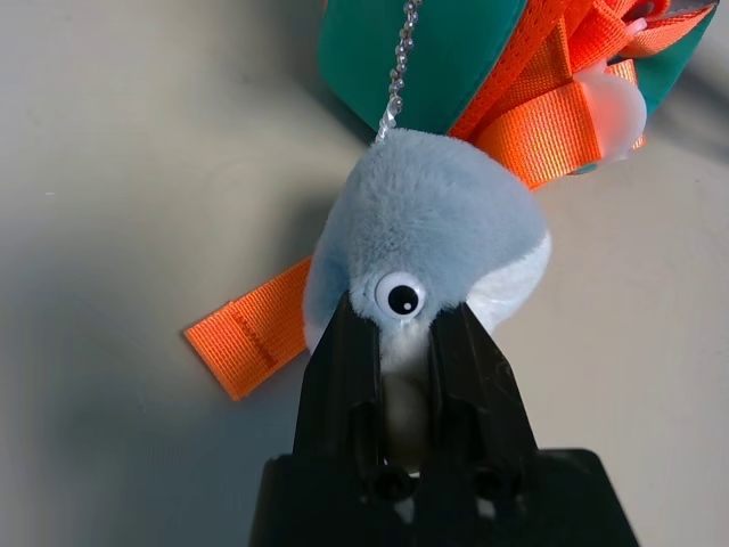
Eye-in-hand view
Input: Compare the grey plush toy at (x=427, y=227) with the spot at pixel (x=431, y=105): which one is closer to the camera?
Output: the grey plush toy at (x=427, y=227)
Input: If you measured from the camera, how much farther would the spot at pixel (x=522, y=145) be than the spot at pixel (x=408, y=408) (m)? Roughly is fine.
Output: 0.08 metres
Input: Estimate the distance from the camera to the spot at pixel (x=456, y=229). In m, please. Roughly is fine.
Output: 0.11 metres
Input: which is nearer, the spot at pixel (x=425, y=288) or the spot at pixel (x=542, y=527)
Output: the spot at pixel (x=542, y=527)
